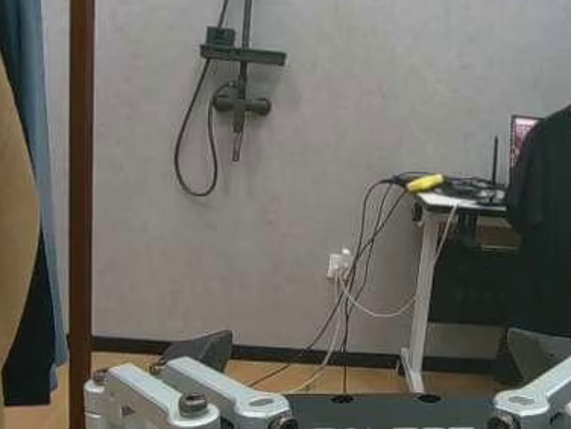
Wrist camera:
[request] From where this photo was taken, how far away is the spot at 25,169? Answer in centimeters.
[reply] ~64.6 centimeters
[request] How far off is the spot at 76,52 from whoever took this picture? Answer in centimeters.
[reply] ~125.7 centimeters
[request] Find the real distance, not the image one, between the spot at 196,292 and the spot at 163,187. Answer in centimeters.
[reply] ~39.9 centimeters
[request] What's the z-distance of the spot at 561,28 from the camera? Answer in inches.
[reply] ~78.1 inches
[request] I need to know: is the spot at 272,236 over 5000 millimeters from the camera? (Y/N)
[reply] N
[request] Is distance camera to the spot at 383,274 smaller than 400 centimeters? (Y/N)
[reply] Y
